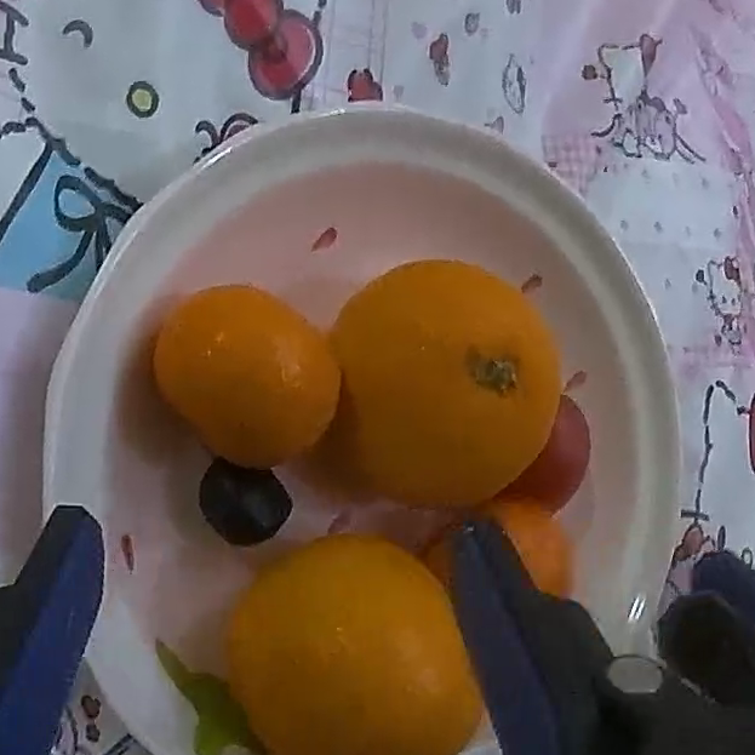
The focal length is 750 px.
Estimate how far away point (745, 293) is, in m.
0.265
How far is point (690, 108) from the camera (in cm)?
27.6
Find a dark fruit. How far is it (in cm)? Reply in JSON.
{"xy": [245, 504], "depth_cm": 17.6}
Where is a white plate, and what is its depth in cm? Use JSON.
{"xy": [313, 204], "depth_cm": 19.6}
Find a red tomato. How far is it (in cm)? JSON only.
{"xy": [555, 478], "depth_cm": 20.3}
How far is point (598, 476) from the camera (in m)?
0.230
